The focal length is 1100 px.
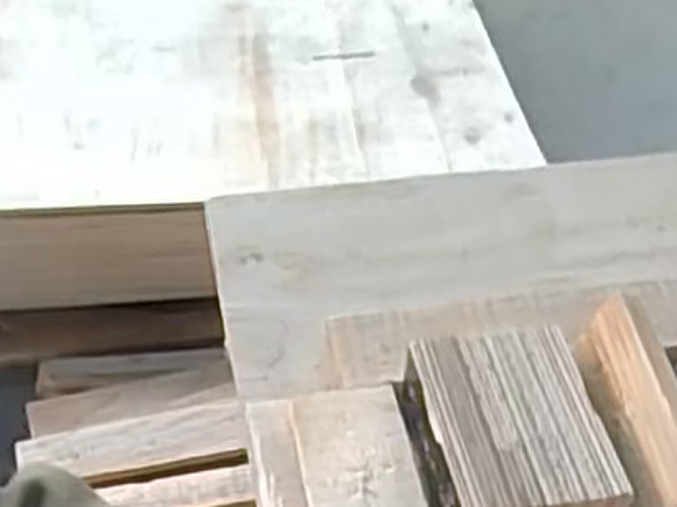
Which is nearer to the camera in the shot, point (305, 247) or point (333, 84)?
point (305, 247)

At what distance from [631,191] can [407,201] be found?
6.53 inches

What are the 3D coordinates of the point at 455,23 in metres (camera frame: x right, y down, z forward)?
(0.192, -0.376, 1.821)

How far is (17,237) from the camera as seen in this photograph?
52.77 inches

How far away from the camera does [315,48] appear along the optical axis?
167.3cm

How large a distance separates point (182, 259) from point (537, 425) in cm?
89.6

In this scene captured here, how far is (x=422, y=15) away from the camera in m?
1.838

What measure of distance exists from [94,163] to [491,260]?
785mm

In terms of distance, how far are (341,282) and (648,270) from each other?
210mm

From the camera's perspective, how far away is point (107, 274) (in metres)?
1.413

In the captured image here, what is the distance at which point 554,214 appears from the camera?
78.8 cm

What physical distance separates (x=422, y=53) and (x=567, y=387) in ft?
3.770

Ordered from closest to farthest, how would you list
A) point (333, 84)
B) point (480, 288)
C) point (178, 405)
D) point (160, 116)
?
point (480, 288) → point (178, 405) → point (160, 116) → point (333, 84)

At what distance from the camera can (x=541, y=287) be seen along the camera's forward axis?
729 mm

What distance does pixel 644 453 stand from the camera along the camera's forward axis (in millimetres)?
562

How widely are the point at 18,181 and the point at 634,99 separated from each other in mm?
1266

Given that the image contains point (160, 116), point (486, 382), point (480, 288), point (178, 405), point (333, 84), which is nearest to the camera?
point (486, 382)

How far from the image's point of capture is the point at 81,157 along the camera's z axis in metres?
1.408

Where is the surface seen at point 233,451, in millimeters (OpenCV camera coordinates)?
(-108, 204, 1118)

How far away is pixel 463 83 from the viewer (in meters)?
1.657

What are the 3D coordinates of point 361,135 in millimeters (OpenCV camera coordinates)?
(32, -161, 1520)

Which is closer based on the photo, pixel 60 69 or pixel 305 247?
pixel 305 247
